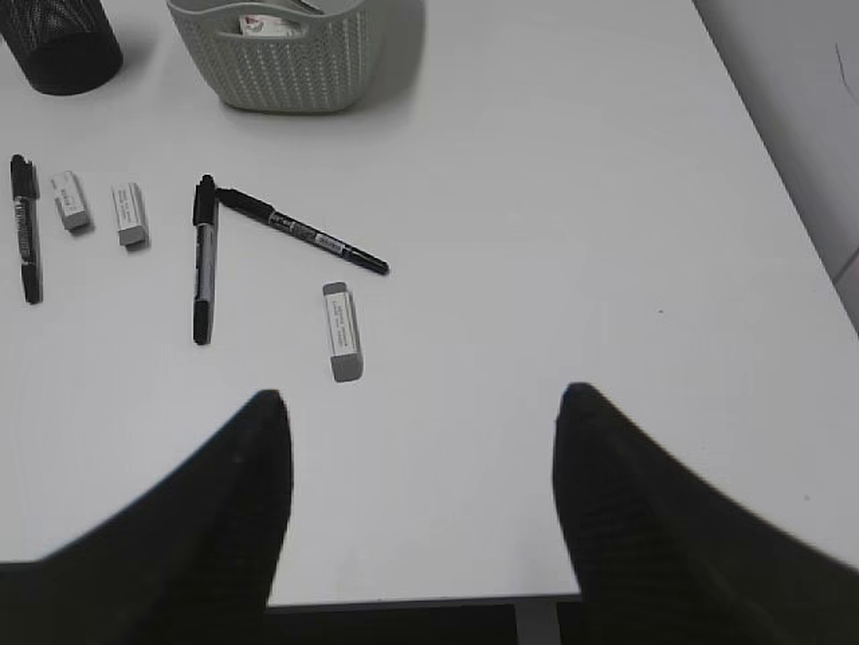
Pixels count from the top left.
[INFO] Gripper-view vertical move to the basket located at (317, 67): up
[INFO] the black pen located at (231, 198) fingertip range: 0.380 m
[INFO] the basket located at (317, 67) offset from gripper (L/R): 0.070 m to the left
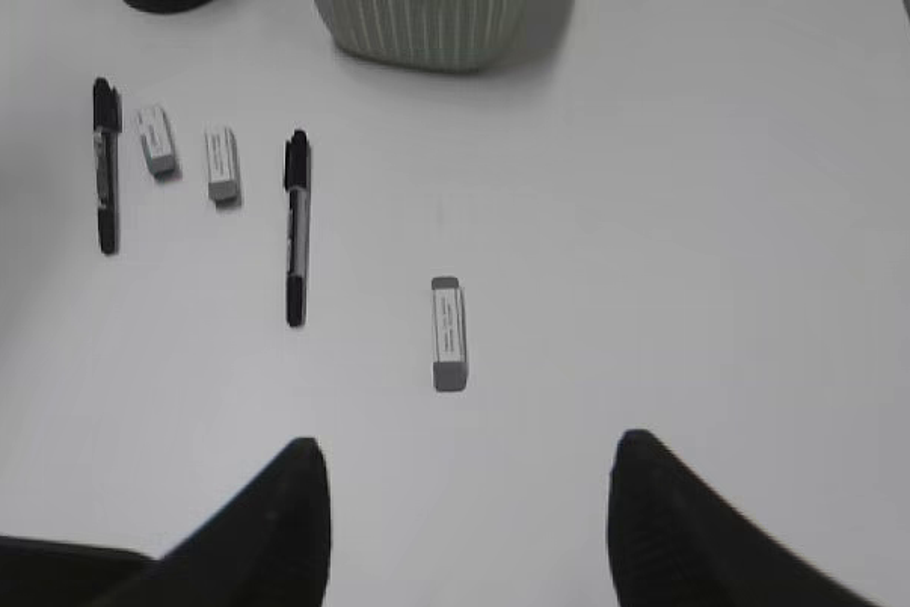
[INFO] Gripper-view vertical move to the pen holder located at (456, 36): up
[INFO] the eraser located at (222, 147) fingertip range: 0.389 m
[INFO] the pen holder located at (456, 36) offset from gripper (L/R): 0.003 m to the left
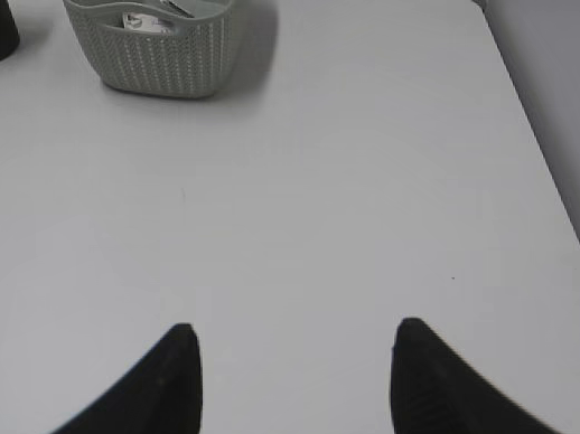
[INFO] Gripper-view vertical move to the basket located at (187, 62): up
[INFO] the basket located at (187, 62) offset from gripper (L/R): 0.090 m to the left
